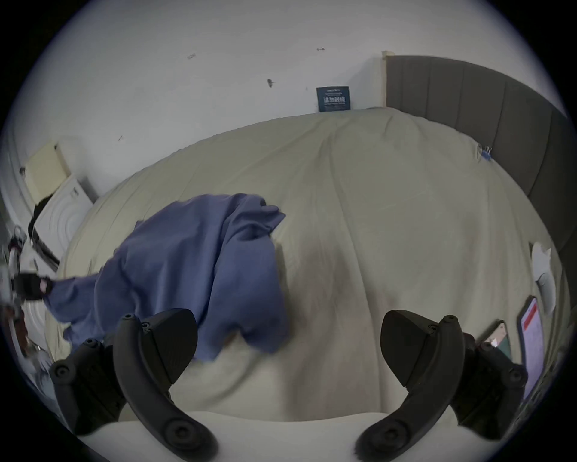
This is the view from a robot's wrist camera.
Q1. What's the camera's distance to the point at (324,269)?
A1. Roughly 16.3 cm

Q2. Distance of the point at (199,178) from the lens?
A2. Roughly 35.6 cm

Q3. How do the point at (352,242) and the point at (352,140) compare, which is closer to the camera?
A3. The point at (352,242)

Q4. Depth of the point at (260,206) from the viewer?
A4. Roughly 21.3 cm

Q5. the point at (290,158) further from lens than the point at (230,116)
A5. No

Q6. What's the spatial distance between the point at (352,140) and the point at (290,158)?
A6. Roughly 15.6 cm

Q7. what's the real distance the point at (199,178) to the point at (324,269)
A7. Roughly 35.1 cm

